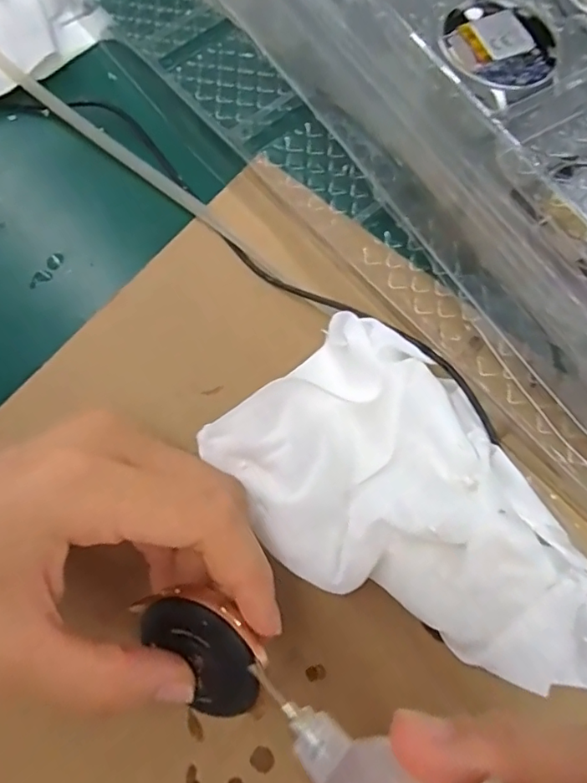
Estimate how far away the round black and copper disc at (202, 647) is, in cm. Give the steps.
Opposite edges: (157, 594), (249, 712)
Real span ≈ 4.7 cm
Span in the image = √((249 - 157)² + (712 - 594)²) = 150 px
Focal length ≈ 510 px
Distance = focal length × real span / span in the image = 510 × 4.7 / 150 = 16.0 cm
